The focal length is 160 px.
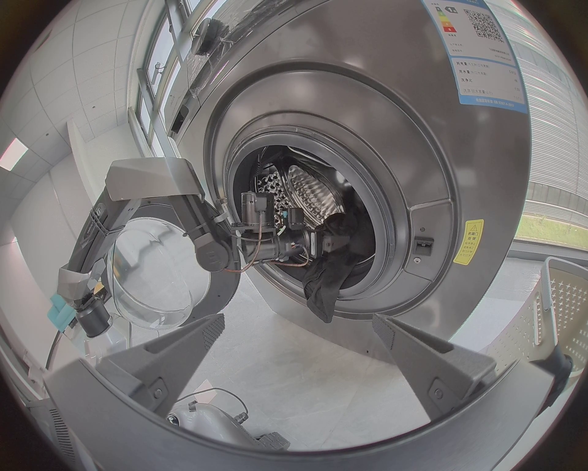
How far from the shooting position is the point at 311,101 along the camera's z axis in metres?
0.127

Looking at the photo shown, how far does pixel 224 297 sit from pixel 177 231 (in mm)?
231

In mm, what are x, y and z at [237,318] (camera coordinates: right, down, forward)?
(-276, 408, 698)

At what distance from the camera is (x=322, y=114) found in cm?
13.1

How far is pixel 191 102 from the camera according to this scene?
0.195 meters

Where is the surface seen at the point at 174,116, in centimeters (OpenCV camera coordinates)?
(-25.7, -25.2, 23.9)

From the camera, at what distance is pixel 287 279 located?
1.268 feet

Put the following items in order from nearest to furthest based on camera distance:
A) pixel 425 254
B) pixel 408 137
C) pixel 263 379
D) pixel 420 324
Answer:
1. pixel 408 137
2. pixel 425 254
3. pixel 420 324
4. pixel 263 379

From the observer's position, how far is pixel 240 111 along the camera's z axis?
0.177 metres

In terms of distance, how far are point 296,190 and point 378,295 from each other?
43.3 cm

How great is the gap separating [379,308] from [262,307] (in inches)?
23.84

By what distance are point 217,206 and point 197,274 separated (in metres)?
0.181

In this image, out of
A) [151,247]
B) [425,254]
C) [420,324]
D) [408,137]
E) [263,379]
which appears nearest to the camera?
[408,137]

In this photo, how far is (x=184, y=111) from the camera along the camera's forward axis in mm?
217

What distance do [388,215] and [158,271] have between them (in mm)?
490

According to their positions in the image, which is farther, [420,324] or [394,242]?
[420,324]

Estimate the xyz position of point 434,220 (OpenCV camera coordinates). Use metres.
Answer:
(0.136, -0.014, 0.123)

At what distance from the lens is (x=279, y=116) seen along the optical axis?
158 mm

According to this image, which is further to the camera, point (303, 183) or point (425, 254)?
point (303, 183)

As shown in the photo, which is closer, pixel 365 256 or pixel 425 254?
pixel 425 254

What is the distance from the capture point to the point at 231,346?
0.573m

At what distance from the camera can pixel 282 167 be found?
544mm

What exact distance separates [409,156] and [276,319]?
0.710 metres
